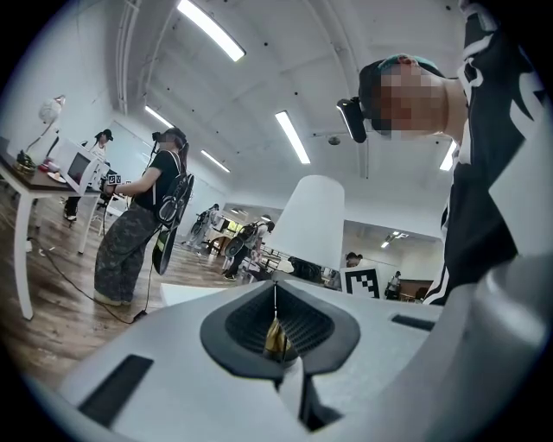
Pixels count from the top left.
**Question:** Tell me if point (x=347, y=189) is nearer to the camera than 6 meters.
**Answer:** Yes

**Question:** Tell me if point (x=333, y=168) is nearer to the camera than 2 meters.
**Answer:** No

**Question:** Tell me if point (x=214, y=168) is nearer to the camera than 9 meters.
**Answer:** Yes

**Question:** Tell me if point (x=318, y=167) is nearer to the camera than 6 meters.
**Answer:** Yes

**Question:** Tell me if point (x=347, y=206) is nearer to the camera than 4 meters.
**Answer:** Yes

**Question:** Tell me if point (x=234, y=202) is nearer to the camera than 2.2 meters.
**Answer:** No

**Question:** the depth at point (x=232, y=183) in metres? Leave out the unit.
**Answer:** 5.70

**Question:** Point (x=347, y=206) is how far from point (x=234, y=202) in metres? Leave out the unit.
**Answer:** 4.34

